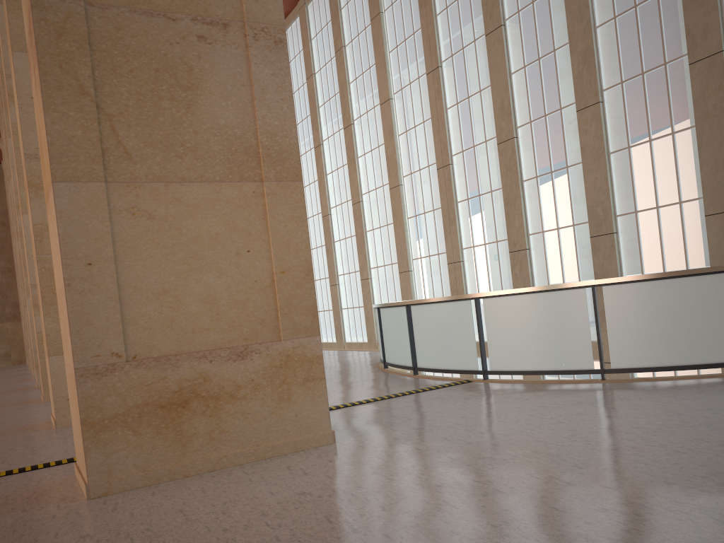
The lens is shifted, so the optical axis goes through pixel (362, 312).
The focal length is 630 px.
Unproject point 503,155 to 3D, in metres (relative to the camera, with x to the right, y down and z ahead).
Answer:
(4.51, -5.01, 20.00)

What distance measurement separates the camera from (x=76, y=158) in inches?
276

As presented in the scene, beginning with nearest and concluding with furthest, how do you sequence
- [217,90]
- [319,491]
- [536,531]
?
1. [536,531]
2. [319,491]
3. [217,90]

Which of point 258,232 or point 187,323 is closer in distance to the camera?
point 187,323

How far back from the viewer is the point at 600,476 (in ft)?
18.7

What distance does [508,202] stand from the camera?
65.6ft

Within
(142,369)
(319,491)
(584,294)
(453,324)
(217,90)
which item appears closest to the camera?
(319,491)

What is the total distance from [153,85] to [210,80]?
71 centimetres

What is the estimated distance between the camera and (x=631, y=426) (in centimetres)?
742

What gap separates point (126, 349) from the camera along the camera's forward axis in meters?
7.20

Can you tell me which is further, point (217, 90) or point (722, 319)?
point (722, 319)

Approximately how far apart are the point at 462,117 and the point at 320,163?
1103 centimetres

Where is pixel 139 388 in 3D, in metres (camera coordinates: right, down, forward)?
(-2.57, 0.88, 7.23)

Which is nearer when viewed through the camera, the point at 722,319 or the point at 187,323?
the point at 187,323

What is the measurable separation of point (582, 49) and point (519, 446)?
13.7m

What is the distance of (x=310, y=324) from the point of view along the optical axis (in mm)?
8299

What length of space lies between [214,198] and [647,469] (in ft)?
18.6

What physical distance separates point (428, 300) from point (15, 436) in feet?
28.8

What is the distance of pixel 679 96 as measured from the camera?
1485 centimetres

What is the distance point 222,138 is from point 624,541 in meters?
6.29

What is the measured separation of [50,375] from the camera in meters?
12.7

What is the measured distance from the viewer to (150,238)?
738 cm

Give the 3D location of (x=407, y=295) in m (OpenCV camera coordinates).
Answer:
(1.87, -0.71, 25.66)
